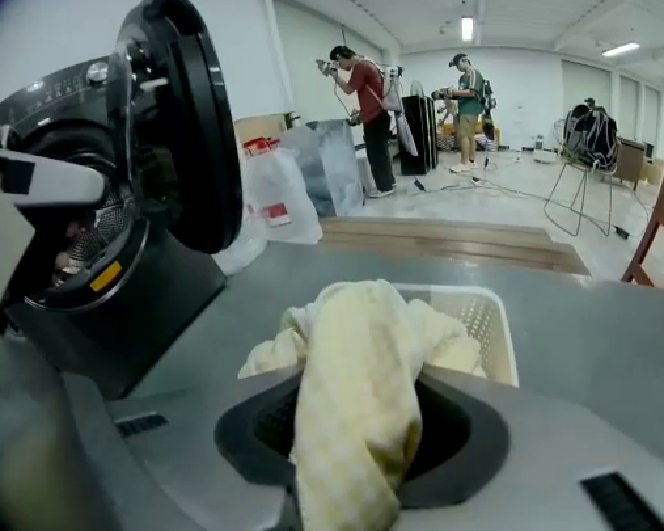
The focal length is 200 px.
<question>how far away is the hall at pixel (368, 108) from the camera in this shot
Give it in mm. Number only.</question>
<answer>1558</answer>
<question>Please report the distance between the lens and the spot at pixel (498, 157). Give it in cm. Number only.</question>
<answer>287.4</answer>
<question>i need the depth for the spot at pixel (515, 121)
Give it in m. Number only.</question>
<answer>3.094</answer>
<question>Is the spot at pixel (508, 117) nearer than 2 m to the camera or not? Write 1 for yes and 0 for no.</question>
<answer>0</answer>
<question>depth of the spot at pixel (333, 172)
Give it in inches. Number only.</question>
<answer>57.9</answer>
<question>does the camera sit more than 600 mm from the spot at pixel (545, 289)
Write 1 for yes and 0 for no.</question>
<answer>0</answer>
